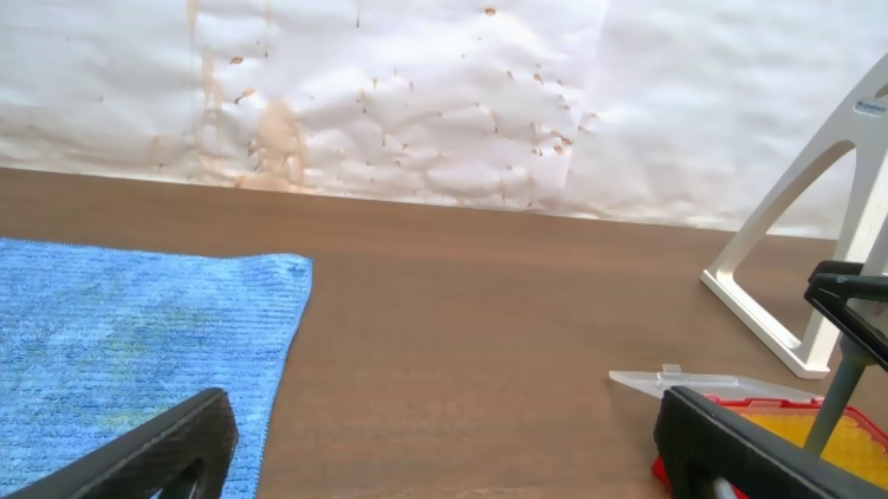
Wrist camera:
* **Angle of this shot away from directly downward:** 61 deg
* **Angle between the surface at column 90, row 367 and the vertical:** 89 deg
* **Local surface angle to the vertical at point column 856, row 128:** 0 deg
